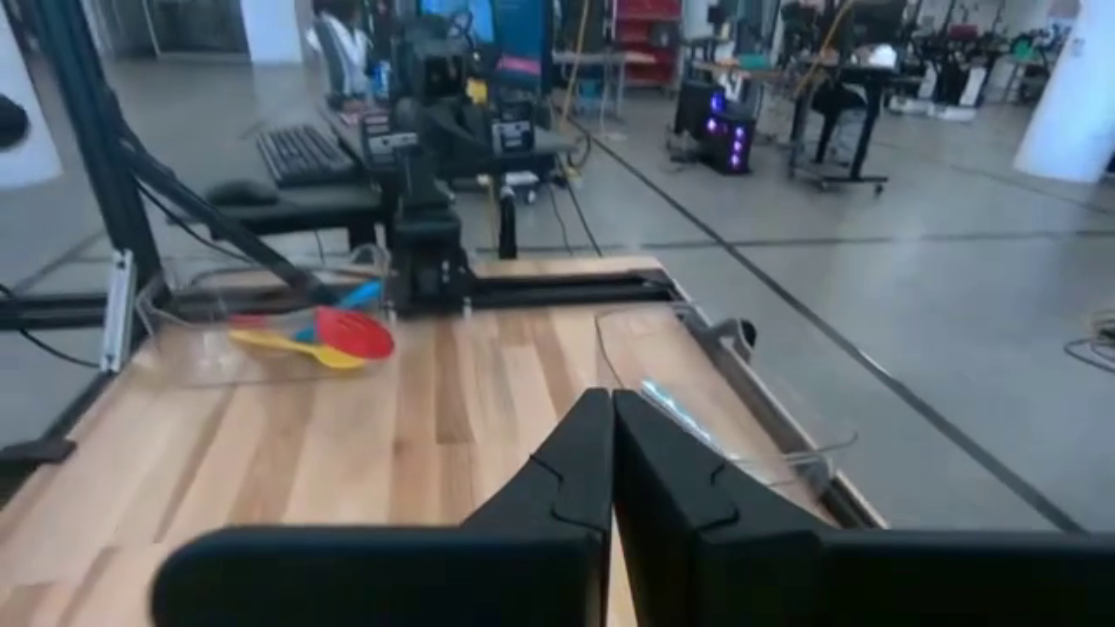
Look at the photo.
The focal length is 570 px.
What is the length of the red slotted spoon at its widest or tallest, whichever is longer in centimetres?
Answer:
about 7.7 centimetres
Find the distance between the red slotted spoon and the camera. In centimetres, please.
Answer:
about 57.2 centimetres
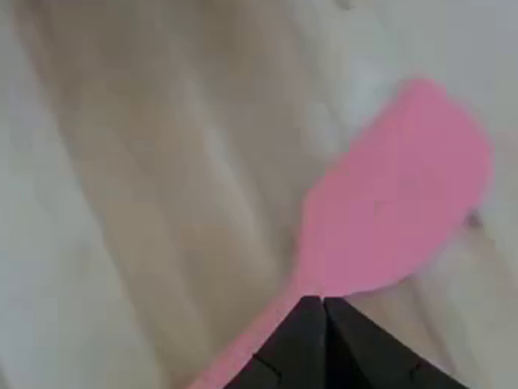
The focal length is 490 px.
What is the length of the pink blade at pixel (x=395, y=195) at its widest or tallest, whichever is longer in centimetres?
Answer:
about 6.8 centimetres
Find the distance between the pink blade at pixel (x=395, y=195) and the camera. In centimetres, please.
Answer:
about 14.7 centimetres
